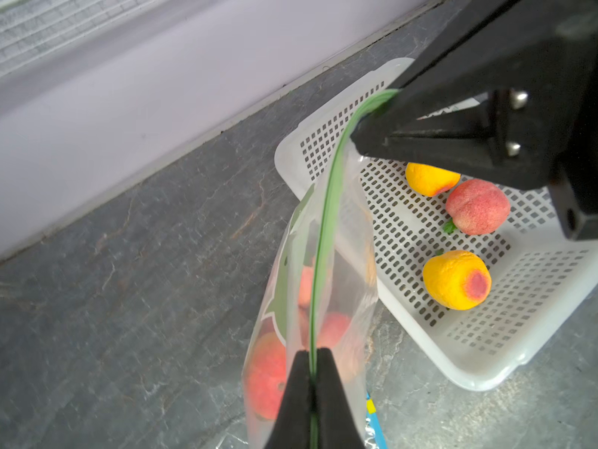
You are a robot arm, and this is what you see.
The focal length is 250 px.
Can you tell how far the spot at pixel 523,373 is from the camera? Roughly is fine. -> 32 cm
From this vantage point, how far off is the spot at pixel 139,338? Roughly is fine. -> 39 cm
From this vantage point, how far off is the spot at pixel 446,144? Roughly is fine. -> 10 cm
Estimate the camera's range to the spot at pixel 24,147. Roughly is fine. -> 39 cm
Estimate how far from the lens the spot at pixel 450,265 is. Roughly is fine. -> 30 cm
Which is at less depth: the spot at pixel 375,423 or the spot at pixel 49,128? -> the spot at pixel 375,423
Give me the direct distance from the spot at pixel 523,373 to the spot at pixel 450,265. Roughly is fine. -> 17 cm
